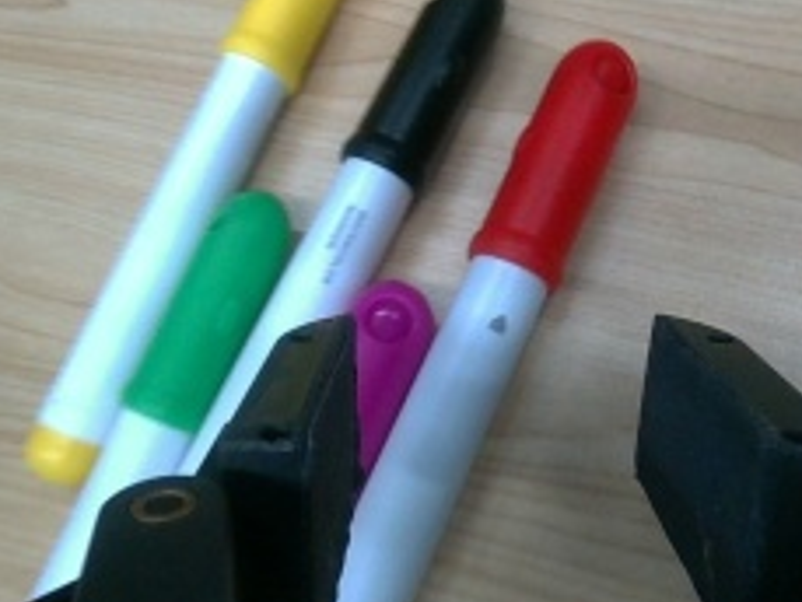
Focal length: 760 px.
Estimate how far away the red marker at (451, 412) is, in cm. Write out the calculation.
Physical size ≈ 1.4 cm
Opposite edges: (411, 394), (487, 428)
Size in pixels = √((487 - 411)² + (428 - 394)²) = 83 px
Depth = focal length · physical size / size in pixels = 760 · 1.4 / 83 = 12.8 cm
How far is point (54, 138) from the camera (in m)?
0.176
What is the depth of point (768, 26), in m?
0.144
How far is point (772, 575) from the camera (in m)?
0.074
